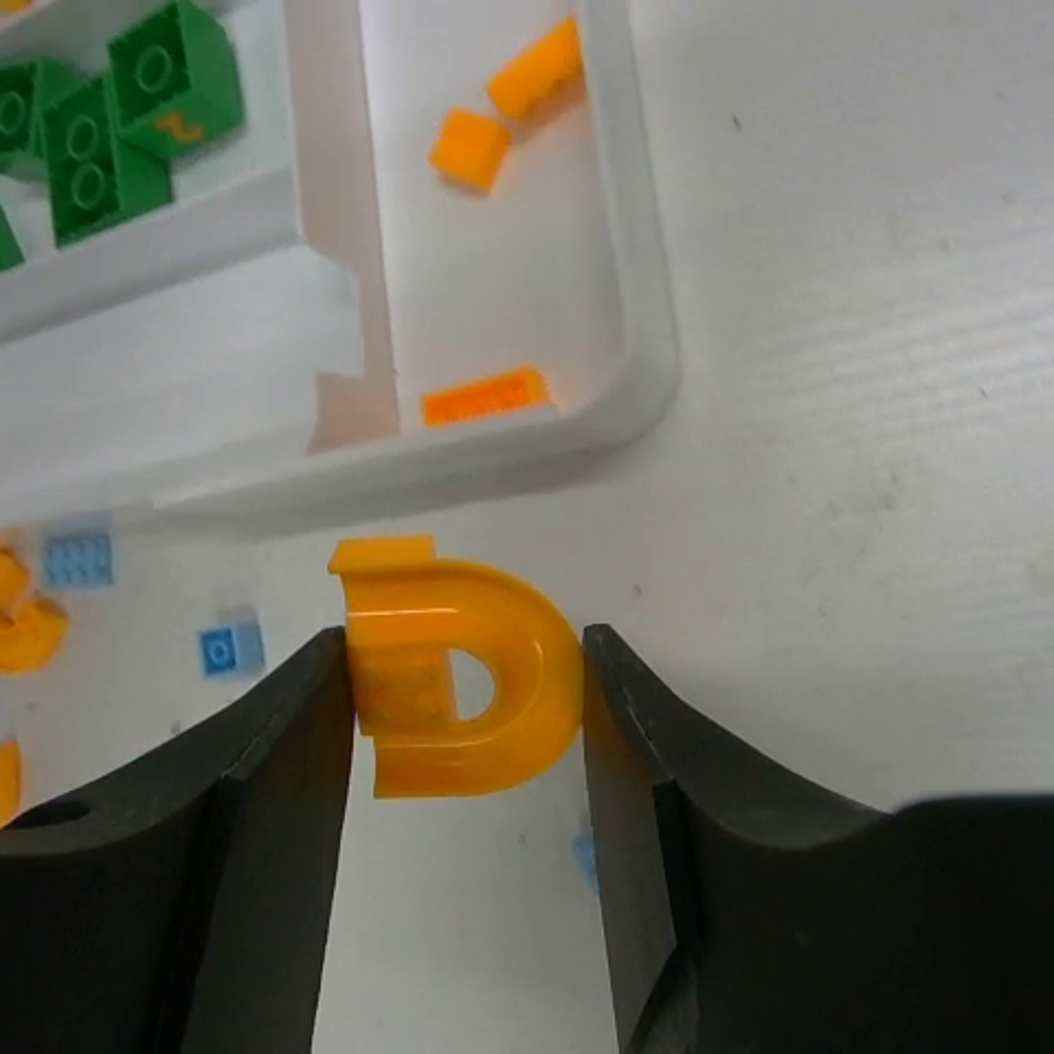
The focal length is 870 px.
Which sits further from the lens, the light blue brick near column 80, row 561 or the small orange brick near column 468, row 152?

light blue brick

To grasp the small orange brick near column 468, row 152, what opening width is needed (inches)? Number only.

0.7

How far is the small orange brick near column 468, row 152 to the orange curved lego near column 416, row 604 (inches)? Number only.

5.6

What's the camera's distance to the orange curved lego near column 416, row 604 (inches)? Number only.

5.4

